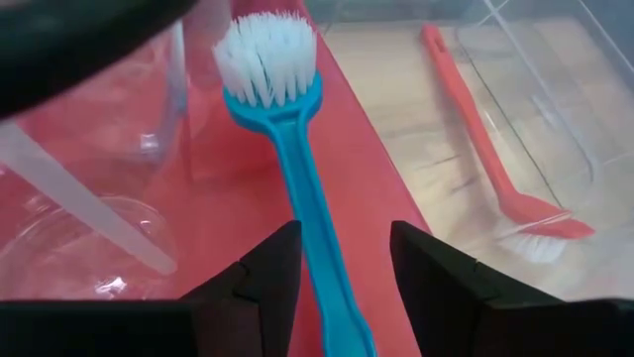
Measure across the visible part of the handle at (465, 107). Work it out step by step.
Real size ≈ 14.8 cm
Opposite edges: (424, 25), (507, 192)
Size in pixels = √((507 − 424)² + (192 − 25)²) = 186 px
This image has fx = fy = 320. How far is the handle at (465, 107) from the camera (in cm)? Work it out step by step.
Distance = focal length × real size / size in pixels = 320 × 14.8 / 186 = 25.5 cm
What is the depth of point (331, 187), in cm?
18.0
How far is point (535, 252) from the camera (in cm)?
21.8
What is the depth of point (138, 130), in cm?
17.6
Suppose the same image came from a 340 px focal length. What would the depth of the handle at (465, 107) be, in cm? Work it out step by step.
Distance = focal length × real size / size in pixels = 340 × 14.8 / 186 = 27.1 cm
